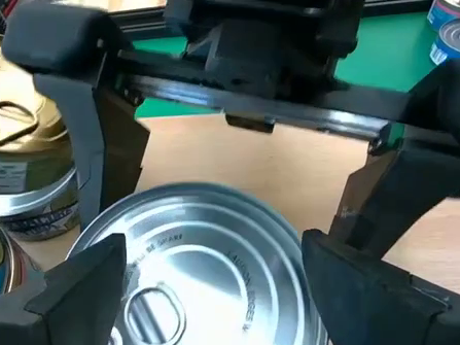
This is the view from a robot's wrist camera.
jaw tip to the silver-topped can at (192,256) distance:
2 cm
